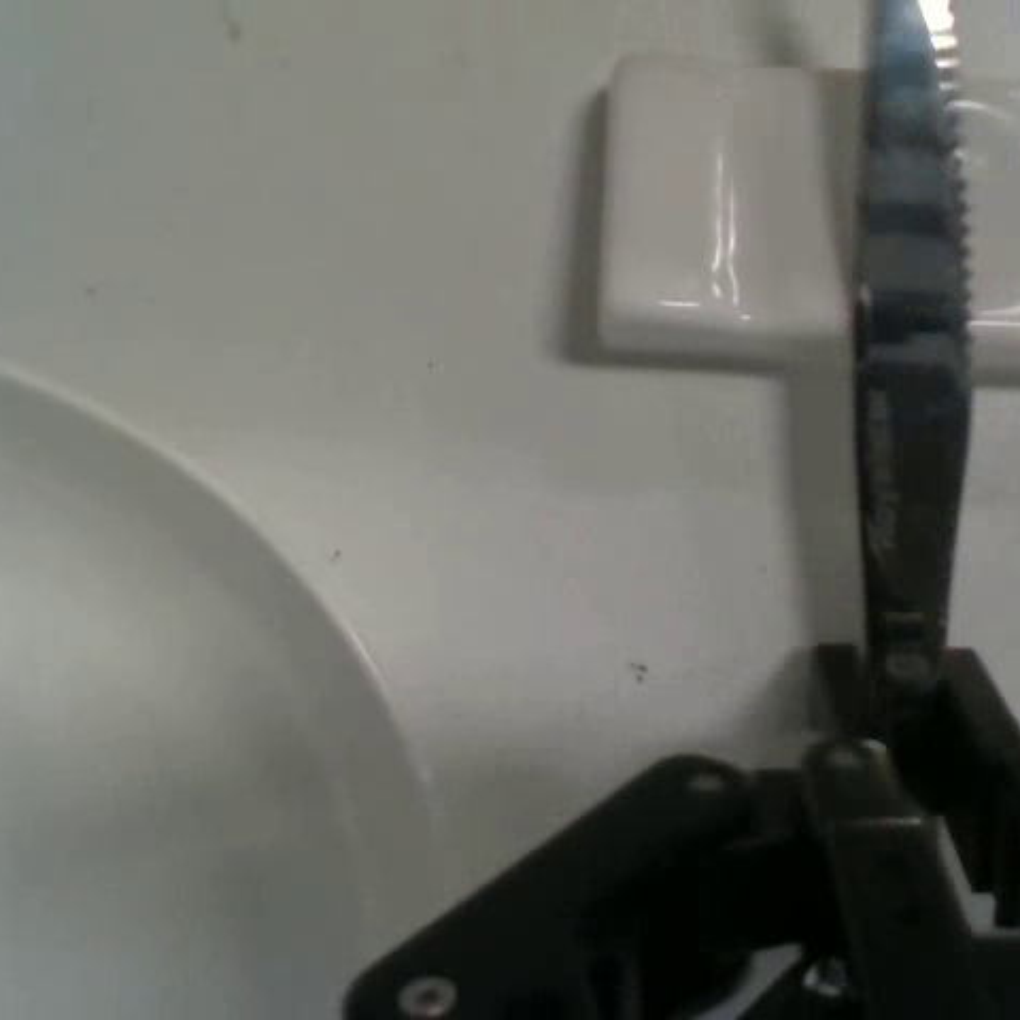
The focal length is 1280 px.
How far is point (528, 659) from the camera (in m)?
0.195
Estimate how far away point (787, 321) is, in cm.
18.7
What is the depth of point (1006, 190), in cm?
19.0
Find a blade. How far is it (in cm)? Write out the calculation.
Pixel: (912, 392)
Edge pixels: (856, 349), (967, 346)
Span in the image = sqrt((967 - 856)^2 + (349 - 346)^2) = 111 px
Real span: about 1.5 cm
Depth = focal length * real span / span in the image = 1280 * 1.5 / 111 = 17.3 cm
